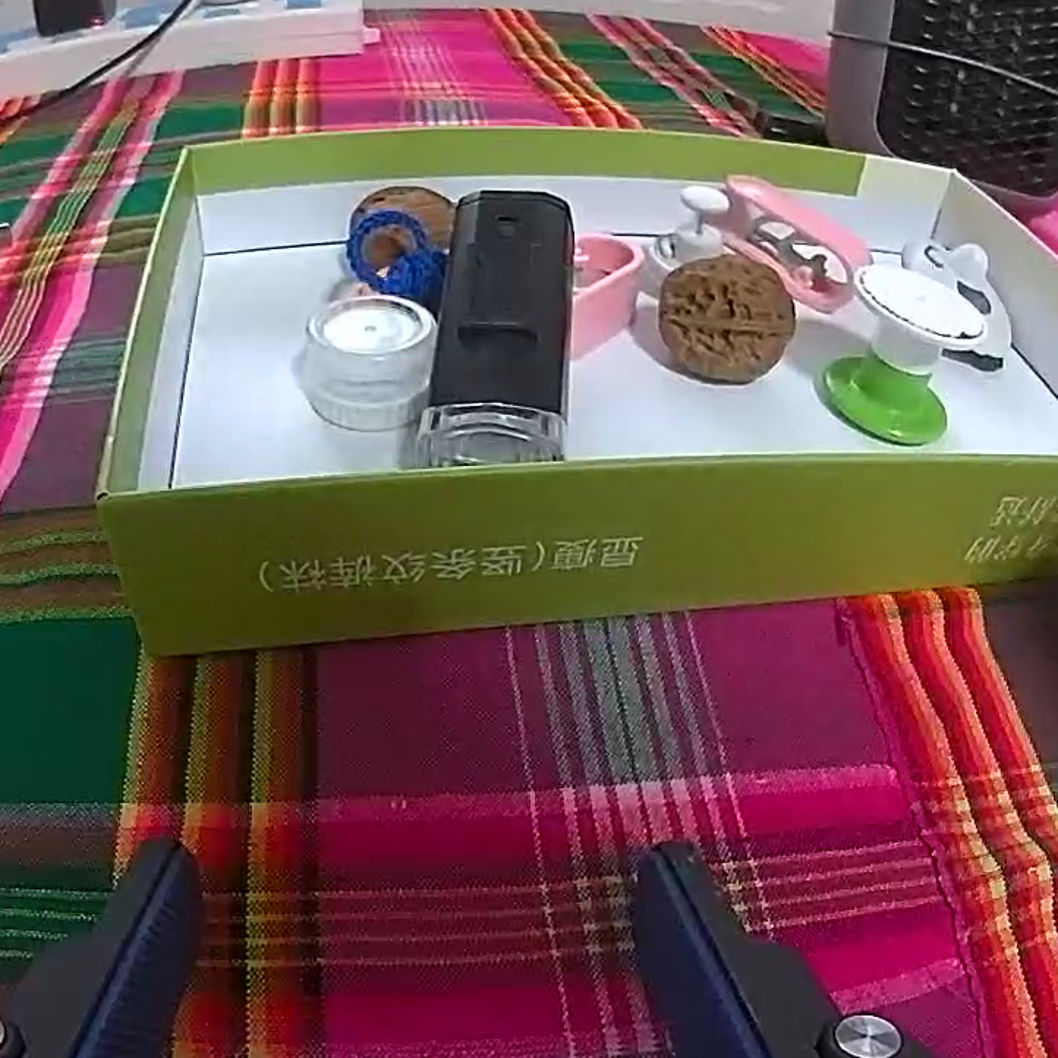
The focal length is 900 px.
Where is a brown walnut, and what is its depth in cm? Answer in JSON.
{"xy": [727, 317], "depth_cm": 18.3}
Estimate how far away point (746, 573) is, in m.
0.146
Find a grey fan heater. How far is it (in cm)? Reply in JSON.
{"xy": [969, 46], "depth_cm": 23.6}
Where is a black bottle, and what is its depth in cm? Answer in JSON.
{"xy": [500, 324], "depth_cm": 16.1}
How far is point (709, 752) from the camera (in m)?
0.138
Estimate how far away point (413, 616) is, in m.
0.147
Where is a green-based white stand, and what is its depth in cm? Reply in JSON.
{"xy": [896, 353], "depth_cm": 17.6}
